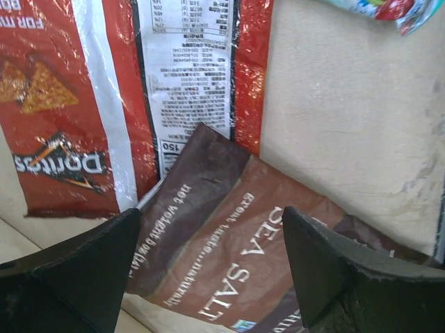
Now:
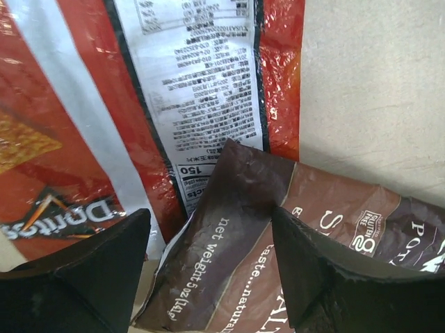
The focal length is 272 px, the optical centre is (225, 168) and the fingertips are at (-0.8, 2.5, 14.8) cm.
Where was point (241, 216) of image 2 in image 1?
[200, 186]
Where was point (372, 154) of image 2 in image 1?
[325, 171]
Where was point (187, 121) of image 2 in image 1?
[173, 102]
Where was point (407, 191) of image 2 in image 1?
[353, 210]
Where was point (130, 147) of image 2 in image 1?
[127, 114]
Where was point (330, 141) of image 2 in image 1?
[289, 150]
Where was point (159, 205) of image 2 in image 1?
[140, 171]
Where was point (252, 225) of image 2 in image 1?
[208, 197]
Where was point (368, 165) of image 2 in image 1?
[321, 180]
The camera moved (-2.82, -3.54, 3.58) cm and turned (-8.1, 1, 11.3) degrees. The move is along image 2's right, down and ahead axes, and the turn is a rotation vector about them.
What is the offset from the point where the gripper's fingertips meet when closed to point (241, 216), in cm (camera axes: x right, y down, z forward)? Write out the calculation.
Same point in image 1: (200, 186)
Lens distortion: small
Without the rotation = (200, 186) rotated by (8.1, -1, -11.3) degrees = (195, 153)
Disparity in y = 153 − 216 = -63 px
Pixels from centre = 153 − 168 = -15 px
Depth = (focal length × move down − pixels from centre × move ahead) / disparity = (272 × (-3.54) − (-15) × 3.58) / (-63) = (-962.88 − (-53.7)) / (-63) = -909.18 / (-63) = 14.4 cm
Right of the camera = (x − centre x) × depth / focal length = (241 − 225) × 14.4 / 272 = 0.8 cm
Down from the camera = (y − centre y) × depth / focal length = (216 − 168) × 14.4 / 272 = 2.5 cm
Offset = (right, down, depth) − fingertips = (0.8, 2.5, 14.4) − (-0.8, 2.5, 14.8) = (1.6, 0.0, -0.4) cm
If I closed now, would that point be between the fingertips? yes
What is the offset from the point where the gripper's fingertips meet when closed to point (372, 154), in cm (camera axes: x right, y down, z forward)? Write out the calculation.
Same point in image 1: (325, 171)
Lens distortion: small
Without the rotation = (325, 171) rotated by (8.1, -1, -11.3) degrees = (316, 113)
Disparity in x = 316 − 372 = -56 px
Pixels from centre = 316 − 225 = 91 px
Depth = (focal length × move right − pixels from centre × move ahead) / disparity = (272 × (-2.82) − 91 × 3.58) / (-56) = (-767.04 − 325.78) / (-56) = -1092.82 / (-56) = 19.5 cm
Right of the camera = (x − centre x) × depth / focal length = (372 − 225) × 19.5 / 272 = 10.5 cm
Down from the camera = (y − centre y) × depth / focal length = (154 − 168) × 19.5 / 272 = -1.0 cm
Offset = (right, down, depth) − fingertips = (10.5, -1.0, 19.5) − (-0.8, 2.5, 14.8) = (11.3, -3.5, 4.7) cm
If I closed now, would that point be between the fingertips? no
